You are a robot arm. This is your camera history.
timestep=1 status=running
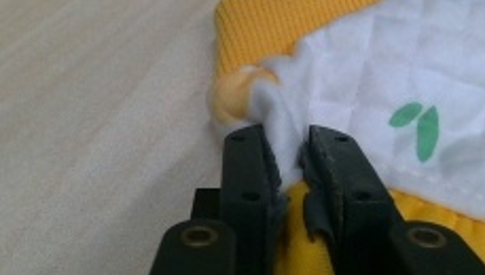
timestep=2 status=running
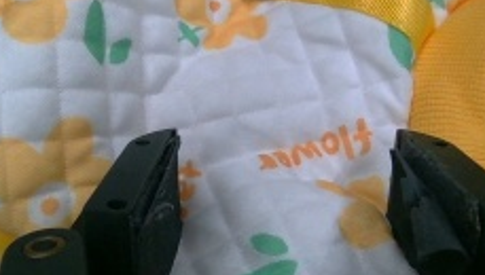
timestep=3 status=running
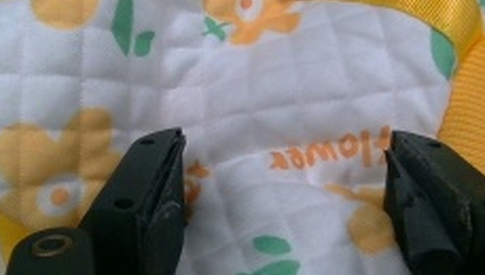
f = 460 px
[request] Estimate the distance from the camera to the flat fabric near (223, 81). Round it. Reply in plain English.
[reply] About 0.11m from the camera.
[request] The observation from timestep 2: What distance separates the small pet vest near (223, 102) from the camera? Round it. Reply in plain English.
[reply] Its depth is about 0.11m.
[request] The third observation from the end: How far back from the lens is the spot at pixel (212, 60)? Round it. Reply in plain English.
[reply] That's 0.13m.
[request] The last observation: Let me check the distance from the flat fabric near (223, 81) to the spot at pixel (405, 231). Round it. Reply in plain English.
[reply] 0.05m or so.
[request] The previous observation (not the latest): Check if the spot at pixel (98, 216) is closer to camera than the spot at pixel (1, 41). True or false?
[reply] True
